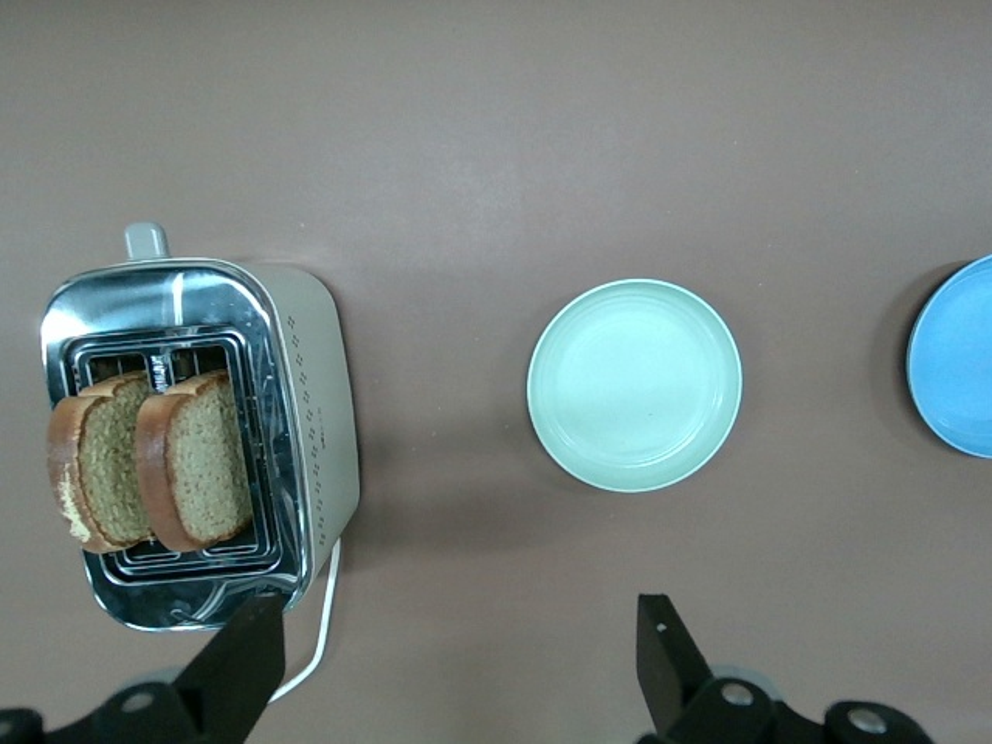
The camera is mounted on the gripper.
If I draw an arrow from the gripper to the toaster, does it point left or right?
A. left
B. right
A.
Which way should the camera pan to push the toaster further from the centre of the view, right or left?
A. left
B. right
B.
